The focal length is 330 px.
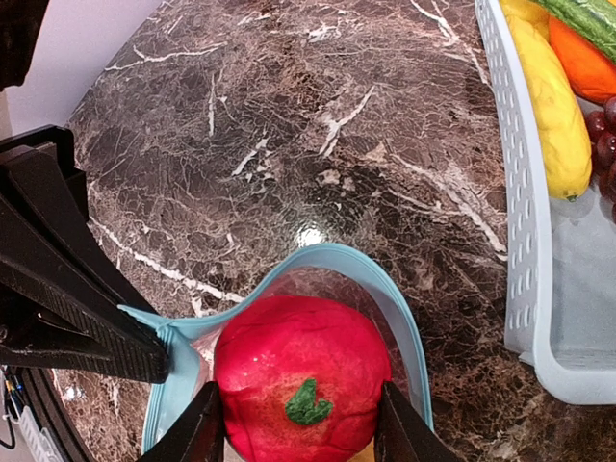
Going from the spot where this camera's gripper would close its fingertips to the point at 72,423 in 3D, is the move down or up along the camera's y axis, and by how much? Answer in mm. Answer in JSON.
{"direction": "down", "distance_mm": 144}

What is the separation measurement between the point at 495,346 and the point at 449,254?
2.32 inches

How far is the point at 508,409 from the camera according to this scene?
13.5 cm

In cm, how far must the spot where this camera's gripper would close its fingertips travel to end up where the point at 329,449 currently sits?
2.0

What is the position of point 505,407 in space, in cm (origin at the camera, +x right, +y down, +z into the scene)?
(11.1, 9.5, 13.6)

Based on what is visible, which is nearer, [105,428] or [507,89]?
[507,89]

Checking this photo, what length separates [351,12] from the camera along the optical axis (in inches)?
10.54

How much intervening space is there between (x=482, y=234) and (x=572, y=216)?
0.06 m

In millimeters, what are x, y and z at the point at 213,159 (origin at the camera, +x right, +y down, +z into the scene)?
(-72, -61, 266)

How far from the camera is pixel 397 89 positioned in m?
0.22

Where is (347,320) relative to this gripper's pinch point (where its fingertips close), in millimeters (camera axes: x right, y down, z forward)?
(14, -25, 2)

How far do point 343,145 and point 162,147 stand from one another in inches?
7.25

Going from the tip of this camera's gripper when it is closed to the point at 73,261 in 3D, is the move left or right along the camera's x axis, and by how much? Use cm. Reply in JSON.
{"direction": "left", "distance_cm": 5.9}

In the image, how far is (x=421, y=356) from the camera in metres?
0.15

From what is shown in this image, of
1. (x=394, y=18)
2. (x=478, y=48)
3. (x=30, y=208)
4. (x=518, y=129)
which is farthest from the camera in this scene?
(x=394, y=18)

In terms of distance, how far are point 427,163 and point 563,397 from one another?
15.8 centimetres

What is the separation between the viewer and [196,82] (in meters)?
0.32

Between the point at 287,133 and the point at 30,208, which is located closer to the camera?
the point at 30,208

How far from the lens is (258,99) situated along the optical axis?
0.27 m

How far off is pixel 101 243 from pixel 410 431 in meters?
0.32

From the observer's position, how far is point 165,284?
0.802 ft

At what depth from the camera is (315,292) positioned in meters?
0.20

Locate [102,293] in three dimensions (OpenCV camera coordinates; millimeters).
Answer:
(-49, 15, 71)

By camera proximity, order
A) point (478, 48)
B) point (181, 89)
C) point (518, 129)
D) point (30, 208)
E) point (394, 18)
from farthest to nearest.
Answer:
point (181, 89) > point (394, 18) > point (478, 48) > point (518, 129) > point (30, 208)

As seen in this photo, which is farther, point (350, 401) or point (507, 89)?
point (507, 89)

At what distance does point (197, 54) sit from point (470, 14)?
0.963 feet

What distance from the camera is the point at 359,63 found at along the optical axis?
9.56 inches
